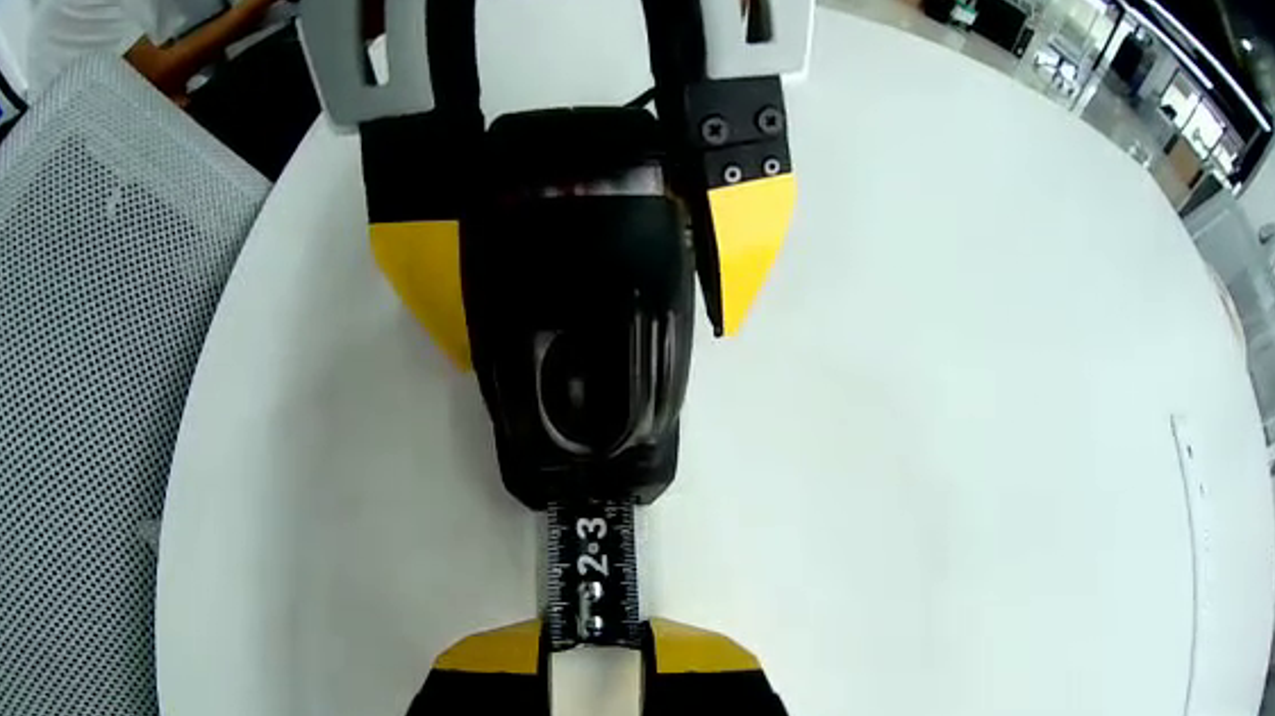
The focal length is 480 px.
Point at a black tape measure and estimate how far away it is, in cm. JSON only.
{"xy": [589, 608], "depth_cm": 11.2}
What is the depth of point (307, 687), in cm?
11.4
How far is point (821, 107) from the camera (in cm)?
22.9
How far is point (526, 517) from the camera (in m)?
0.139
